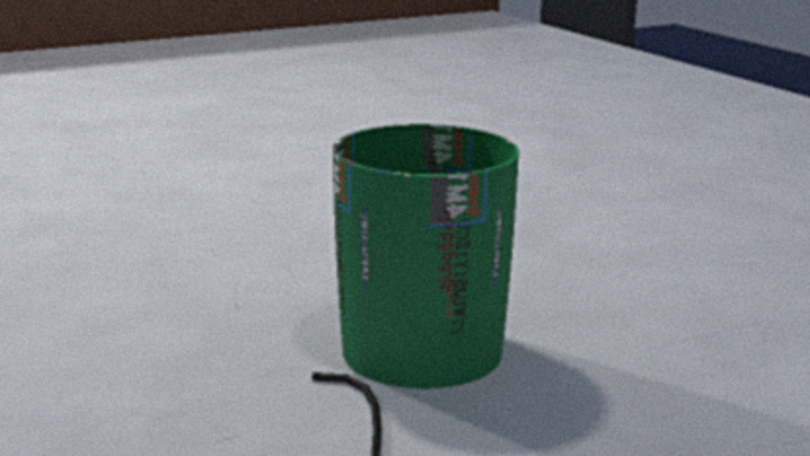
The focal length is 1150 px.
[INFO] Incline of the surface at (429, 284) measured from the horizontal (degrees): 88 degrees
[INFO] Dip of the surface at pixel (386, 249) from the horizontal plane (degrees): 89 degrees
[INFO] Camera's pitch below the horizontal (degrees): 20 degrees
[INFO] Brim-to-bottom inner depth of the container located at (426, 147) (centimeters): 11 cm
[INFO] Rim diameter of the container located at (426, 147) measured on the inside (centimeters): 9 cm
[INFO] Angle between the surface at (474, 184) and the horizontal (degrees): 90 degrees
